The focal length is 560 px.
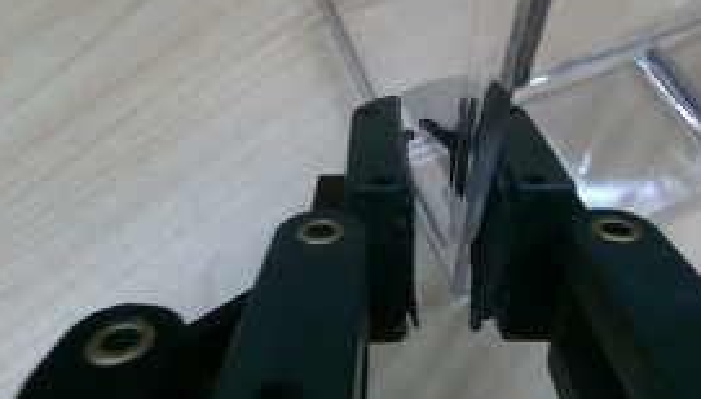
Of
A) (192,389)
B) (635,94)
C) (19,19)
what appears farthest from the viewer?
(19,19)

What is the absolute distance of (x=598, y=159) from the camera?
5.32 inches

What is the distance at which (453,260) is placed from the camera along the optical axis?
11.9cm

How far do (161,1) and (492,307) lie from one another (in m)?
0.146

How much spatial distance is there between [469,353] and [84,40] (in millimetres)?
145

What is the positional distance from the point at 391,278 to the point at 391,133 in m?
0.027

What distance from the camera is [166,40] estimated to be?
0.172 meters

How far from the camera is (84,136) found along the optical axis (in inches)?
6.28

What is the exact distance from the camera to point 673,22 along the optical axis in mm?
156

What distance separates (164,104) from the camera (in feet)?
0.529

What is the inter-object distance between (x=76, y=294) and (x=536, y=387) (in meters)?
0.108

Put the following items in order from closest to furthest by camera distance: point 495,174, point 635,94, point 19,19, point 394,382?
1. point 495,174
2. point 394,382
3. point 635,94
4. point 19,19

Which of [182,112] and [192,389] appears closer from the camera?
[192,389]

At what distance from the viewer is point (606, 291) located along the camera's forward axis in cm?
6.4

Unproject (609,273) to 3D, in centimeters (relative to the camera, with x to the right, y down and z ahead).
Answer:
(3.1, 0.9, 6.6)

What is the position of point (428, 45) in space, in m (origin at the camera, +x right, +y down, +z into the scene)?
(0.023, -0.045, 0.160)

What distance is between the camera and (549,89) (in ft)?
0.494

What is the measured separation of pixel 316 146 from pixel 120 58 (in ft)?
0.228

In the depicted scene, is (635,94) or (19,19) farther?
(19,19)

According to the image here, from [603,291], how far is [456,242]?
0.186 feet

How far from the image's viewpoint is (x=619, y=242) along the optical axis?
2.82 inches

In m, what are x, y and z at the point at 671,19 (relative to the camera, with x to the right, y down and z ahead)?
(0.096, -0.054, 0.157)

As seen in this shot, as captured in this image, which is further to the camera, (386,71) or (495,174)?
(386,71)
